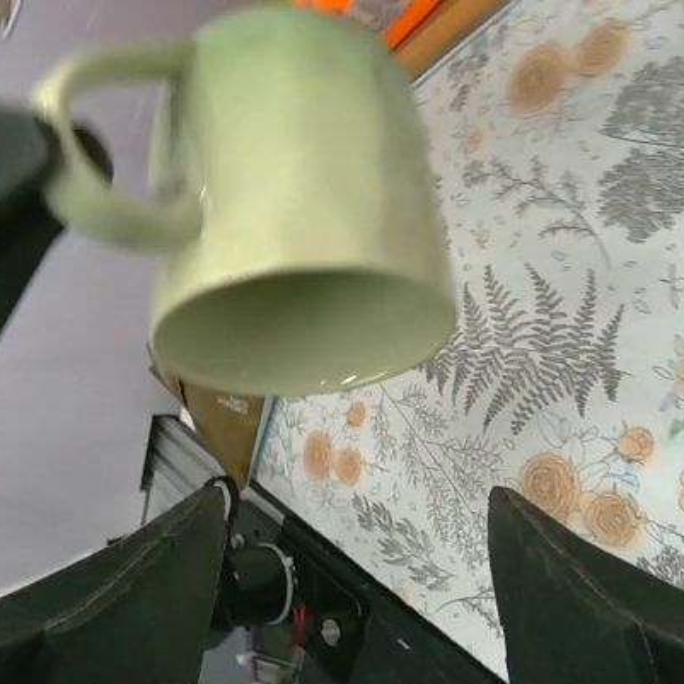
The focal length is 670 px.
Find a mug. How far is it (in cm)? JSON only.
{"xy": [294, 229], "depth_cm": 15.3}
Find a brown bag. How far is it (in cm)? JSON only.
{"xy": [226, 418], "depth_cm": 58.9}
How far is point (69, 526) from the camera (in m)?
0.76
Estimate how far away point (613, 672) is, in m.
0.07
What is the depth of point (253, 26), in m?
0.17
